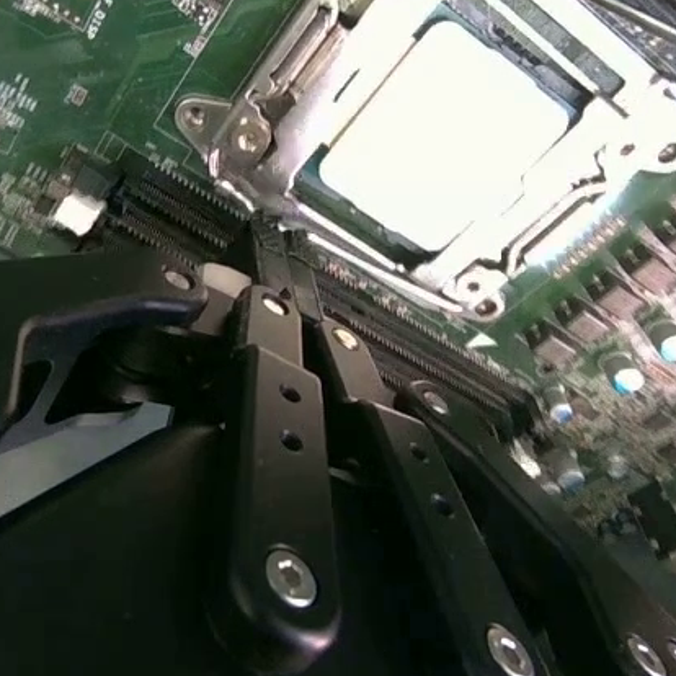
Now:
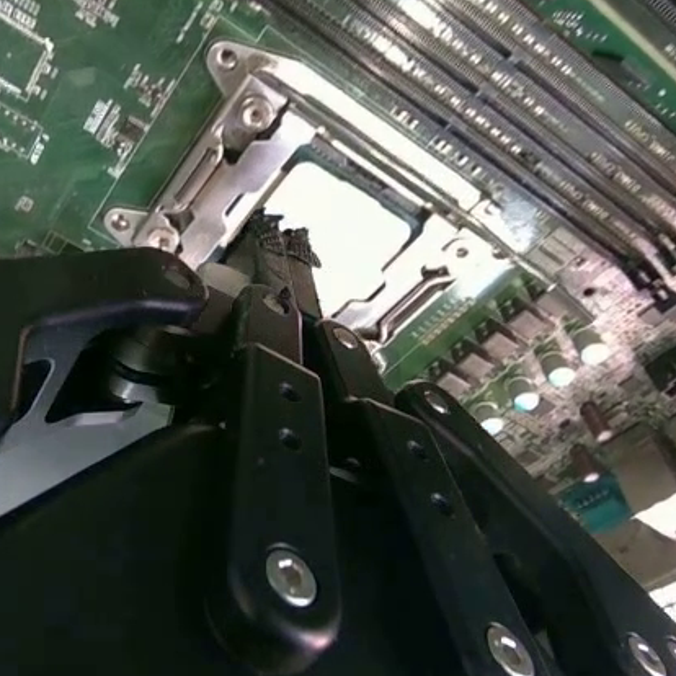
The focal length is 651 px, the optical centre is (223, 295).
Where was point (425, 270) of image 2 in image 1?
[574, 178]
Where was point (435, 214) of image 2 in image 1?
[598, 98]
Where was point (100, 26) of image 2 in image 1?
out of view
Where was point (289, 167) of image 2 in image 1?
[422, 31]
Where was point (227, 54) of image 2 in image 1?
out of view
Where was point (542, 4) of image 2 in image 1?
out of view
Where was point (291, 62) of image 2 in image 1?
out of view
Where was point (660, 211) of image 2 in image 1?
out of view
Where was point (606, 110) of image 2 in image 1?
out of view
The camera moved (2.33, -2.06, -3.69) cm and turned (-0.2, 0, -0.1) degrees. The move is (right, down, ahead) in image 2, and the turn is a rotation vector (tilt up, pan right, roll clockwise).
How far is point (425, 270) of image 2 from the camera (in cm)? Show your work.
Same point in image 1: (574, 178)
Lens distortion: small
Corrected for the turn = (574, 178) rotated by (0.2, 0, 0.1) degrees = (574, 176)
Parallax in x = 574 - 425 = 149 px
Pixels from centre = 574 - 223 = 351 px
Depth = (focal length · move right - pixels from centre · move ahead) / parallax = (651 · 2.33 - 351 · (-3.69)) / 149 = (1516.83 - (-1295.19)) / 149 = 2812.02 / 149 = 18.9 cm
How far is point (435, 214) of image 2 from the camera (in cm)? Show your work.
Same point in image 1: (598, 98)
Lens distortion: small
Corrected for the turn = (598, 98) rotated by (0.2, 0, 0.1) degrees = (599, 96)
Parallax in x = 599 - 435 = 164 px
Pixels from centre = 599 - 223 = 376 px
Depth = (focal length · move right - pixels from centre · move ahead) / parallax = (651 · 2.33 - 376 · (-3.69)) / 164 = (1516.83 - (-1387.44)) / 164 = 2904.27 / 164 = 17.7 cm
